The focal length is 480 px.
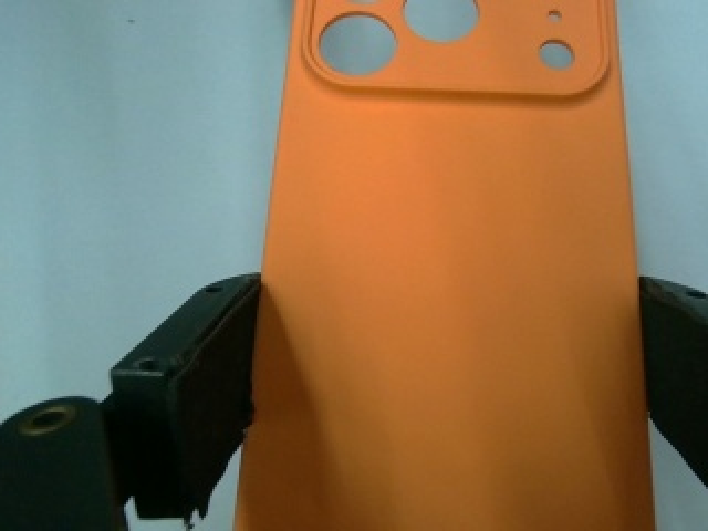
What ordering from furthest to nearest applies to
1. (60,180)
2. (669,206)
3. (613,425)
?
(60,180) > (669,206) > (613,425)

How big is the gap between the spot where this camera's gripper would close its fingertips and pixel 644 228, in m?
0.094

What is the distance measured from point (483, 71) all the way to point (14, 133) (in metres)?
0.178

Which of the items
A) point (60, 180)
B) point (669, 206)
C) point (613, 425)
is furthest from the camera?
point (60, 180)

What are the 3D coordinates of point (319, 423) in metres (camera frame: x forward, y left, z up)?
(0.075, 0.005, -0.025)

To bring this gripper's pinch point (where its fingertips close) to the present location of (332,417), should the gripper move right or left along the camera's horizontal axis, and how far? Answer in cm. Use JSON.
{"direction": "left", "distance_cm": 2.2}

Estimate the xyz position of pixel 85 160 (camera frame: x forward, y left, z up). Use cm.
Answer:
(18.1, 9.6, 3.8)

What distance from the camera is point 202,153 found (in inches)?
7.00

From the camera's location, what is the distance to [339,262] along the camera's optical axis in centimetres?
8.1

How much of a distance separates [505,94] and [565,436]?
60 millimetres

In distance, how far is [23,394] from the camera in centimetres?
16.1

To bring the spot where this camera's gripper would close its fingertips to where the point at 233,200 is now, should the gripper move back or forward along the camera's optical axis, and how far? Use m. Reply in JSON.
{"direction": "forward", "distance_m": 0.061}

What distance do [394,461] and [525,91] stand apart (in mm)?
68

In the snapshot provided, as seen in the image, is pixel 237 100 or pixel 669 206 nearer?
pixel 669 206

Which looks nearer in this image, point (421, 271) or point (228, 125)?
point (421, 271)

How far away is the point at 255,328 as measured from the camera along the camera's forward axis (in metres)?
0.081

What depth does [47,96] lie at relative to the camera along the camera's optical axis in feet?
0.622

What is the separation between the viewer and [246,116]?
0.591 feet

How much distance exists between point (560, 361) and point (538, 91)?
0.049 metres

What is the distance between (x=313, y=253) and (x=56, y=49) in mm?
176

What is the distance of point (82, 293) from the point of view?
16.8 cm

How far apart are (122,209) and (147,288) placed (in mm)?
31

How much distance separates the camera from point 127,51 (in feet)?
0.630

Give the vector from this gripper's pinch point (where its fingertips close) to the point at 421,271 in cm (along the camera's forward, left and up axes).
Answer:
(-3.1, 0.8, 0.6)

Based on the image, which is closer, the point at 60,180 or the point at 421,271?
the point at 421,271

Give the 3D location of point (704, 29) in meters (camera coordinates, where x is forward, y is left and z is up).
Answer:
(0.174, -0.136, 0.092)

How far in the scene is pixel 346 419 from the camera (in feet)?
0.246
